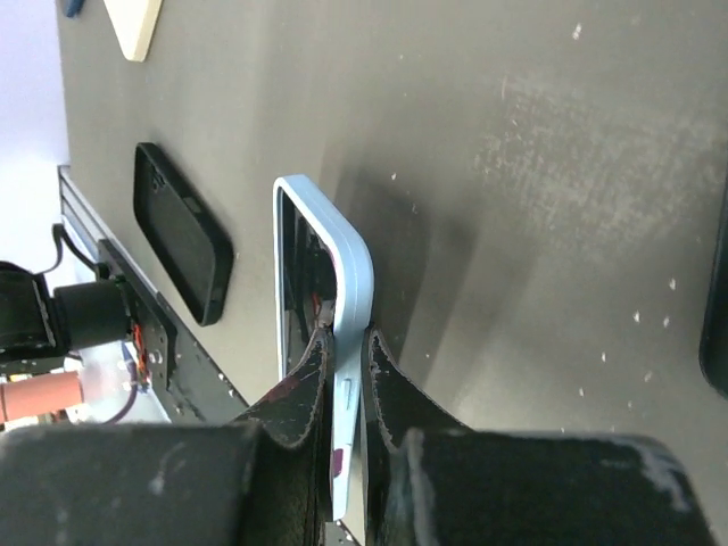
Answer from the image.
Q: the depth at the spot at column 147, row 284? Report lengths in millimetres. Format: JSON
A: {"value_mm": 426}
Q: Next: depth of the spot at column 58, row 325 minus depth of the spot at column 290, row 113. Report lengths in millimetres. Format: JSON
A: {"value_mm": 170}
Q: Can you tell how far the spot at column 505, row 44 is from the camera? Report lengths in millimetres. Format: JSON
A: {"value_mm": 136}
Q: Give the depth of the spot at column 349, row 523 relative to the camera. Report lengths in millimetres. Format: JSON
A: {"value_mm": 243}
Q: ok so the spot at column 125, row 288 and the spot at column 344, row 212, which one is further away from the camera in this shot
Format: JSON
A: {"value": "spot at column 125, row 288"}
